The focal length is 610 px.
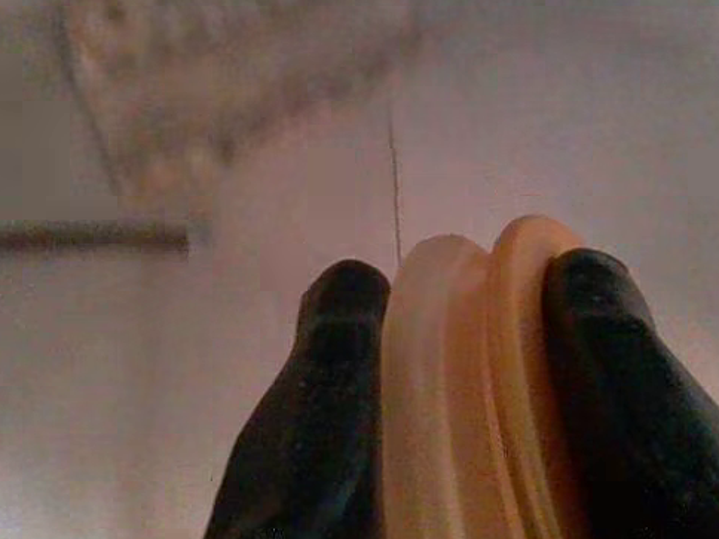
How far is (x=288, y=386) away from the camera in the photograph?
6.8 cm

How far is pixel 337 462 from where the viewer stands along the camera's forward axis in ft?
0.196

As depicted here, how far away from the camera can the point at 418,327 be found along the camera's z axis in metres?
0.083

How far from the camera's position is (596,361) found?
0.214ft

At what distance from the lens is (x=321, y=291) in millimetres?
88

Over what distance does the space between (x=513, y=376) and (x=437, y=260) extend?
3.0 cm

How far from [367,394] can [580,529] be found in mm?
27

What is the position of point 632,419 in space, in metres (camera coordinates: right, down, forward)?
(0.027, 0.015, 0.058)

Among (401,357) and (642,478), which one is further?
(401,357)

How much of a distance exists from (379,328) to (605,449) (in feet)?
0.109

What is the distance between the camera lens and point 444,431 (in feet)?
0.230

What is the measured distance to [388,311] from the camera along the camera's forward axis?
0.290ft

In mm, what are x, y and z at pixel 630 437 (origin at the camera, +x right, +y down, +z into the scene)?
(27, 16, 57)

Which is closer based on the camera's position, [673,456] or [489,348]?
[673,456]

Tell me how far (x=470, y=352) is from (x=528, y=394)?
0.010 meters

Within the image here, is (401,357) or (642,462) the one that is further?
(401,357)

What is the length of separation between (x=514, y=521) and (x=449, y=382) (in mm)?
18

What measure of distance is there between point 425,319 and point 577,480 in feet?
0.094

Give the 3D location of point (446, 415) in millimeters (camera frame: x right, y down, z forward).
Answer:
(10, 17, 72)

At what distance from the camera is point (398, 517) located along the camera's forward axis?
68mm

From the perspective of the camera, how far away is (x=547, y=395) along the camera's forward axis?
0.236 ft
